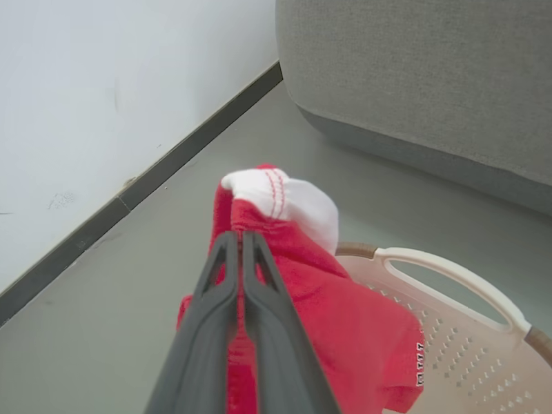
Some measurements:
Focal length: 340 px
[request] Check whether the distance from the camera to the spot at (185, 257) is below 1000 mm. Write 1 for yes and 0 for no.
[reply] 1
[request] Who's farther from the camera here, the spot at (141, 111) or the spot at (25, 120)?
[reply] spot at (141, 111)
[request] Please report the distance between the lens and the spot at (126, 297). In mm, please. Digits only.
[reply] 526
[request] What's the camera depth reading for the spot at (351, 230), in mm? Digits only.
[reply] 526
